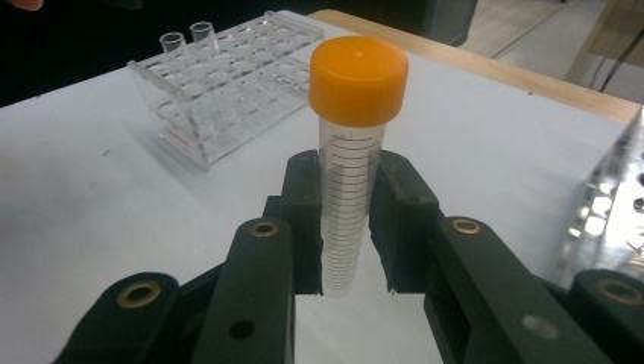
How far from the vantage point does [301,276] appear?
7.8cm

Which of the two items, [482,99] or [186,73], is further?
[482,99]

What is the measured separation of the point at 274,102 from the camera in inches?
13.46

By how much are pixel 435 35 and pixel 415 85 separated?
1.403 meters

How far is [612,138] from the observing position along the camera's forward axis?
0.306 m

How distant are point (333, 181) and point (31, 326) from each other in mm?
223

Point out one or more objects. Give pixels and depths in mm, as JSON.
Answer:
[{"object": "orange-capped centrifuge tube", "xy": [350, 160], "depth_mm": 71}]

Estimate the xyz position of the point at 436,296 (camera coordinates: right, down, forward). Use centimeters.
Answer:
(2.5, 2.5, 7.3)

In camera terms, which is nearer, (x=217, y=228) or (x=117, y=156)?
(x=217, y=228)

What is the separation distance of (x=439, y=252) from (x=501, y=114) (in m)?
0.321

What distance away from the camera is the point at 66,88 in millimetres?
374

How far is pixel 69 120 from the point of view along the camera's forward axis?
0.332m

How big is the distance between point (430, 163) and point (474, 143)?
5.4 centimetres

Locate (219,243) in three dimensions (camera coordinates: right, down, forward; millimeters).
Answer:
(-71, 43, 231)

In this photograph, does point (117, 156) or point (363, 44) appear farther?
point (117, 156)

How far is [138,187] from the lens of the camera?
10.56 inches

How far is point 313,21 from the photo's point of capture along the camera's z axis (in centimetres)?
52.0

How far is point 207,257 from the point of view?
0.732 ft
